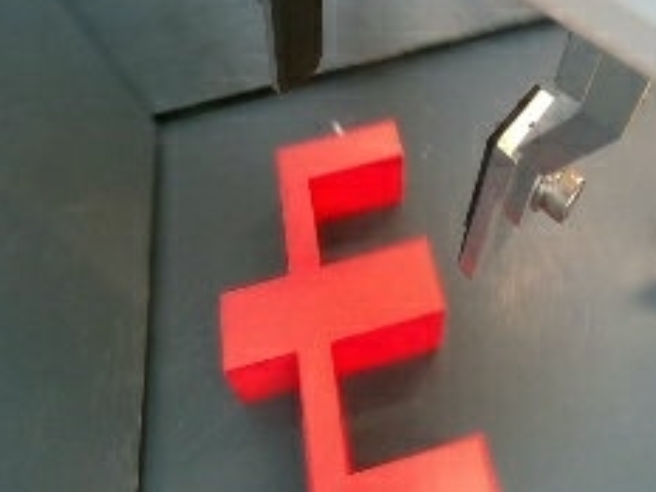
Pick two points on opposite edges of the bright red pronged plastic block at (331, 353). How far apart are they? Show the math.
Actual size ≈ 9.8 cm
Edges: (233, 382), (442, 322)
Size in pixels = √((442 - 233)² + (382 - 322)²) = 217 px
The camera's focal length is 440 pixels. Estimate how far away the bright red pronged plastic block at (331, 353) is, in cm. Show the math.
Distance = focal length · actual size / size in pixels = 440 · 9.8 / 217 = 19.9 cm
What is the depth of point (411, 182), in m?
0.269
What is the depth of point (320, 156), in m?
0.242
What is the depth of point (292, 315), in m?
0.201
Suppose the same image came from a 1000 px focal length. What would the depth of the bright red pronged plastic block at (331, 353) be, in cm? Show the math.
Distance = focal length · actual size / size in pixels = 1000 · 9.8 / 217 = 45.2 cm
